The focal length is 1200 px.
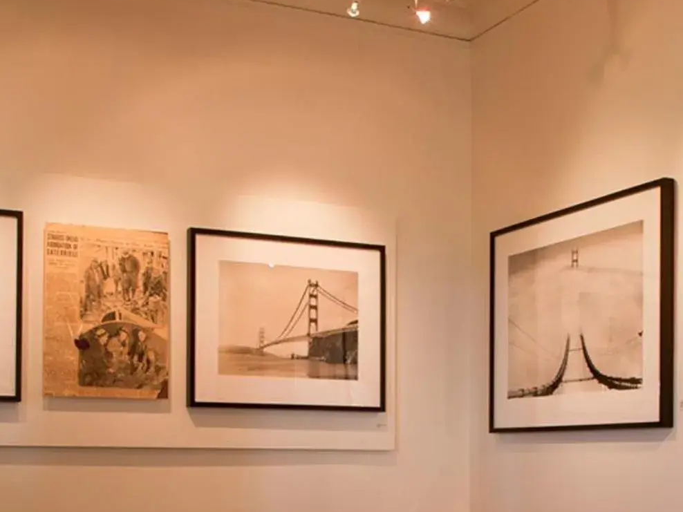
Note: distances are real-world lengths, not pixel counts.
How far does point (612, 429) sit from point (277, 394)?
1.71 metres

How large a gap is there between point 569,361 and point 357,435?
48.4 inches

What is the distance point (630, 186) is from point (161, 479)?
2.78 m

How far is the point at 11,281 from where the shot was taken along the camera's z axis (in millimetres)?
5821

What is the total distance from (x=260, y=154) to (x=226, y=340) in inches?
42.2

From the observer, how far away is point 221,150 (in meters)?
6.55

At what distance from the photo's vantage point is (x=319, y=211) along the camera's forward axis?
22.3 feet

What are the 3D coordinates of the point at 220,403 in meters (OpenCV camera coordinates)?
(-0.63, 0.78, 6.29)

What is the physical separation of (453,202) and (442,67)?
2.72ft

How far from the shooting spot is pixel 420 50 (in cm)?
730

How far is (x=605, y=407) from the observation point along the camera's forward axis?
6.09 m

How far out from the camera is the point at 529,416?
6595 millimetres

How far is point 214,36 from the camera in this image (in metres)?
6.63

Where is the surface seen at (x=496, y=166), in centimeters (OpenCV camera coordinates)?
(89, -52, 713)

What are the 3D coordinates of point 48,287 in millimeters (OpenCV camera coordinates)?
(-1471, 160, 5934)

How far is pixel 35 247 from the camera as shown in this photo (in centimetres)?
595

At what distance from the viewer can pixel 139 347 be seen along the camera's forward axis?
613 cm

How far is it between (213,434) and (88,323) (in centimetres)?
90
